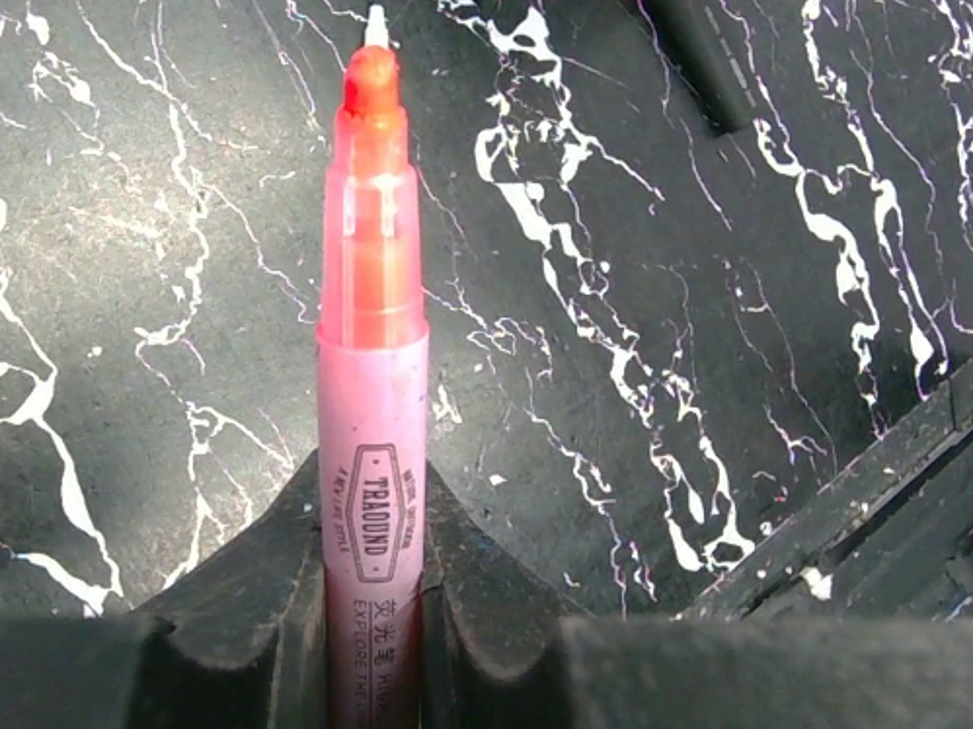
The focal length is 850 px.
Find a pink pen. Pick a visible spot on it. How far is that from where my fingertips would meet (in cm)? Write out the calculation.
Where the fingertips would meet: at (373, 465), depth: about 14.9 cm
Pink pen: at (369, 332), depth: about 7.9 cm
Forward = object depth - fingertip depth = 7.9 - 14.9 = -7.0 cm
Right of the fingertips: about 0.1 cm
Down from the fingertips: about -2.1 cm
Straight-line distance = sqrt(forward^2 + right^2 + down^2) = sqrt((-7.0)^2 + 0.1^2 + (-2.1)^2) = 7.3 cm
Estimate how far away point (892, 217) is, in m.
0.41
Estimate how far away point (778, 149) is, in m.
0.39
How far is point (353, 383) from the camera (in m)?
0.08
